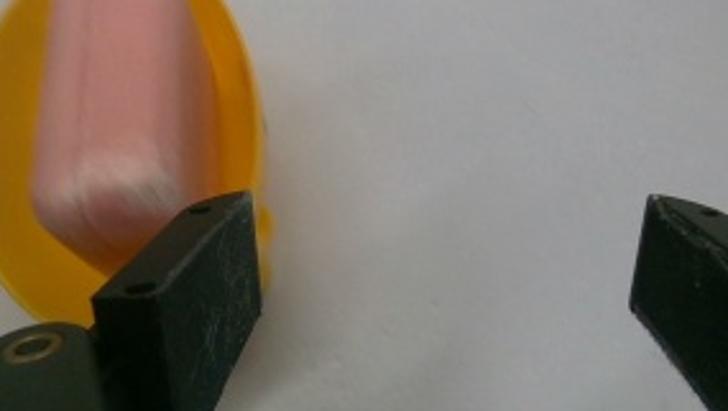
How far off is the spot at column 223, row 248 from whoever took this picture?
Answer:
Maybe 9.4 centimetres.
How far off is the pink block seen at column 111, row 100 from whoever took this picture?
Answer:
Maybe 12.1 centimetres.
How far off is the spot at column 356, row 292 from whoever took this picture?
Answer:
Maybe 18.7 centimetres.
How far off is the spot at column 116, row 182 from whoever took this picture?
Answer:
Maybe 11.4 centimetres.
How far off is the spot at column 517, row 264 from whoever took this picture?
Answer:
Maybe 19.2 centimetres.
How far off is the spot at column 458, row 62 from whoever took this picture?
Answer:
Maybe 23.7 centimetres.
